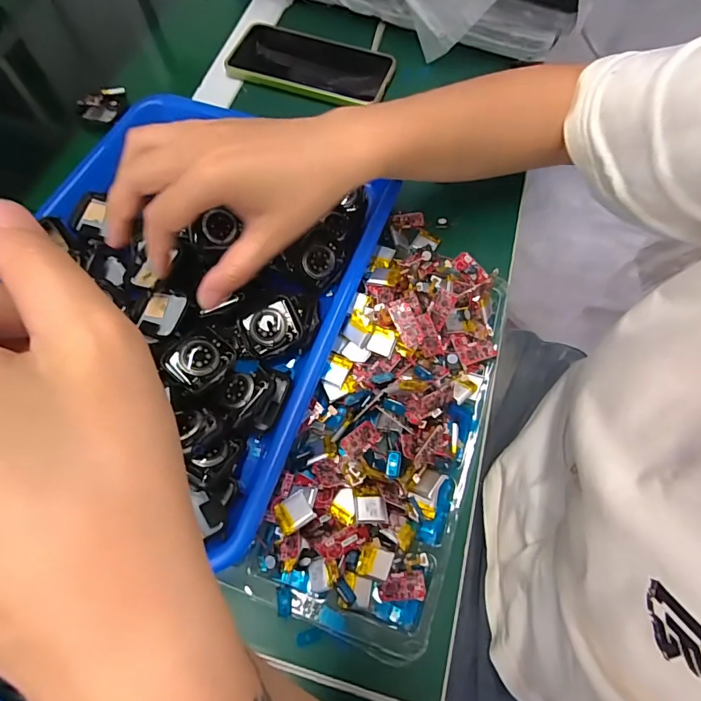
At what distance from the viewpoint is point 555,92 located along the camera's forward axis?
0.994 feet

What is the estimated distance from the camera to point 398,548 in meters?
0.264

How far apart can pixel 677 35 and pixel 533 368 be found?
110.6cm

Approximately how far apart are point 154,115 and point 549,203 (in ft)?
1.862

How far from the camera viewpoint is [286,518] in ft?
0.817

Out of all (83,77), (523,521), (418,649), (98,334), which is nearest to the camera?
(98,334)

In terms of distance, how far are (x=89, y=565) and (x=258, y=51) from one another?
0.614m

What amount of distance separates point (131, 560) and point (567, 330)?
2.456ft

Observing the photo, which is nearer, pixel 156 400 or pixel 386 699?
pixel 156 400

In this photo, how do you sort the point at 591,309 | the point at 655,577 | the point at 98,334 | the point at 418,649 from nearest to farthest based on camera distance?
1. the point at 98,334
2. the point at 655,577
3. the point at 418,649
4. the point at 591,309

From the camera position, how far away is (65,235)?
330 millimetres

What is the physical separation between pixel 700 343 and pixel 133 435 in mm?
256

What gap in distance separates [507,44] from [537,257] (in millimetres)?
321

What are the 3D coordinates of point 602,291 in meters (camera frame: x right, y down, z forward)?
(0.396, -0.093, 0.685)

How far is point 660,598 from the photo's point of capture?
18.3 cm

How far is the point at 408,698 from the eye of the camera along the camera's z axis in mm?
250

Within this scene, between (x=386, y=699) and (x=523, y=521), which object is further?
(x=523, y=521)

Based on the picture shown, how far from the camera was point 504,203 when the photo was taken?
371 mm

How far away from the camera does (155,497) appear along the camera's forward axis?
0.094 meters

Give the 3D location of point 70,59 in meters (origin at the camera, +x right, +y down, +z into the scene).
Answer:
(-0.903, -0.940, 1.415)

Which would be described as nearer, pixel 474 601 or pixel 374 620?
pixel 374 620

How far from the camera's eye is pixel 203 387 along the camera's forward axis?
0.904ft

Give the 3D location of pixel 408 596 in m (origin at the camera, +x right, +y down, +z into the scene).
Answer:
(0.034, 0.144, 0.256)
